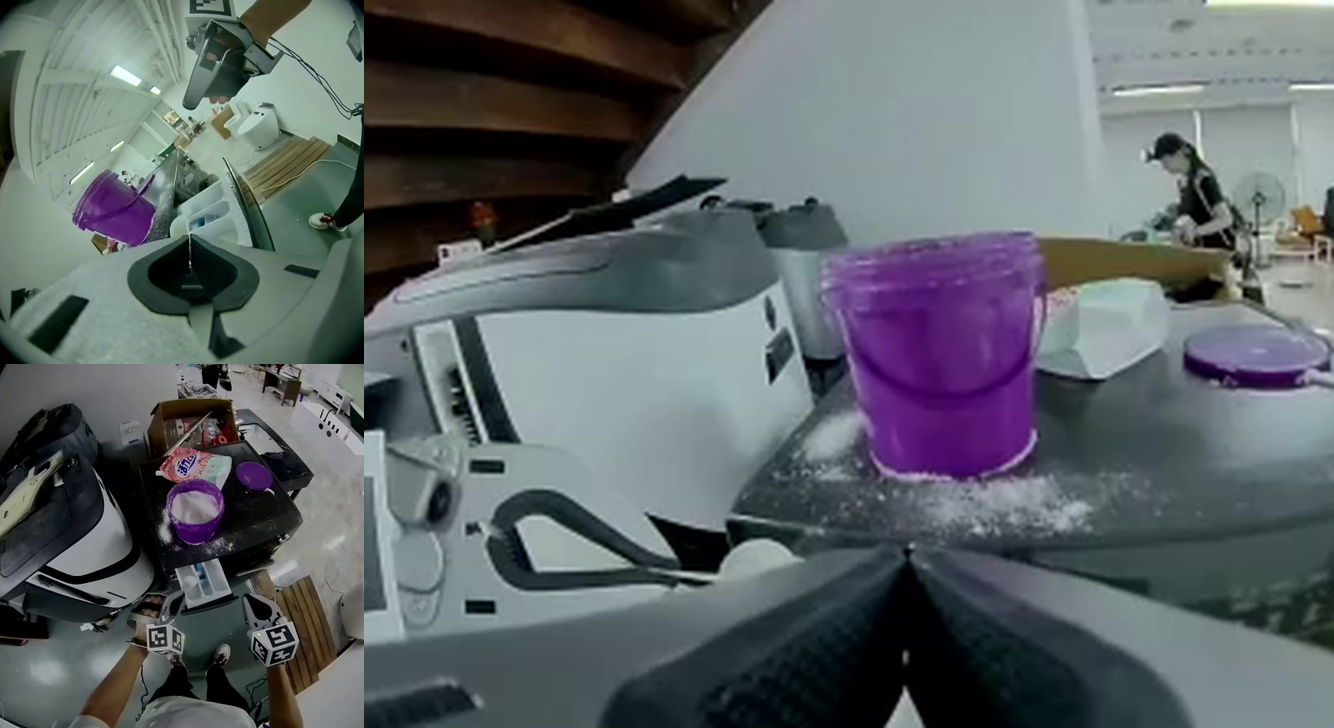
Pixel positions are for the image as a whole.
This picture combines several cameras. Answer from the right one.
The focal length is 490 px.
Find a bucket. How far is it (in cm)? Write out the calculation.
Position in the image: (943, 354)
Edges: (853, 368), (1035, 350)
Span in pixels = sqrt((1035 - 853)**2 + (368 - 350)**2) = 183 px
Physical span ~ 13.1 cm
Depth = focal length * physical span / span in pixels = 490 * 13.1 / 183 = 35.1 cm
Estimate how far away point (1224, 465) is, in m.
0.305
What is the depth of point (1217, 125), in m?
4.677
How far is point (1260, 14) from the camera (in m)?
3.419
